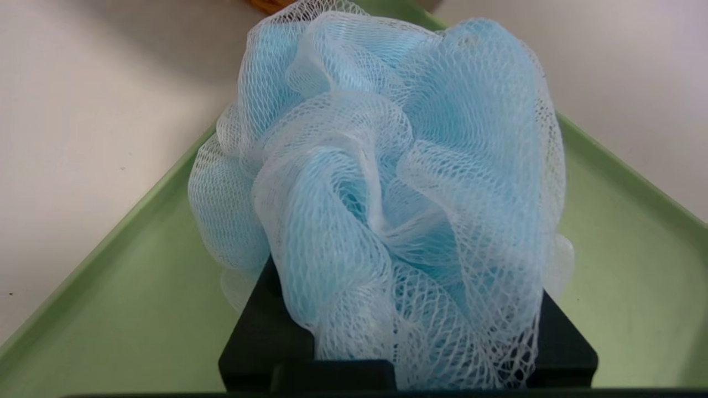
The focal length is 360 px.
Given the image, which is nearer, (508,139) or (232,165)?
(508,139)

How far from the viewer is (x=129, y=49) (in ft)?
0.598

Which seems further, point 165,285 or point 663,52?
point 663,52

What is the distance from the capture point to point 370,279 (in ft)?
0.255

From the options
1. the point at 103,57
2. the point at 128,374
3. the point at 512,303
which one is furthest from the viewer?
the point at 103,57

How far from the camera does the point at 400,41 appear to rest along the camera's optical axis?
0.101 metres

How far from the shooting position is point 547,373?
71 millimetres

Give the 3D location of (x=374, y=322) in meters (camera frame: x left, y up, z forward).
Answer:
(-0.004, -0.026, 0.076)

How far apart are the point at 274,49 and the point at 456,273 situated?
82 mm

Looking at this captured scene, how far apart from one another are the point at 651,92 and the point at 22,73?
1.154ft

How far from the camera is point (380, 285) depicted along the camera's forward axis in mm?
78

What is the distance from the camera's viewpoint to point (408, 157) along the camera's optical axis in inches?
3.50

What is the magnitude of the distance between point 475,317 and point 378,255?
24 millimetres

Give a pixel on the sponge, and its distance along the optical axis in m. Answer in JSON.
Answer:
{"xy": [386, 182], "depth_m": 0.088}

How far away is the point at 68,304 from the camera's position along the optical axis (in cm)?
14.9

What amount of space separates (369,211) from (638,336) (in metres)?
0.189

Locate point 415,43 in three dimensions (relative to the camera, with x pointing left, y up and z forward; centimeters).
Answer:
(-1.7, 4.4, 10.0)

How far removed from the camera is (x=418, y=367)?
7.6 centimetres
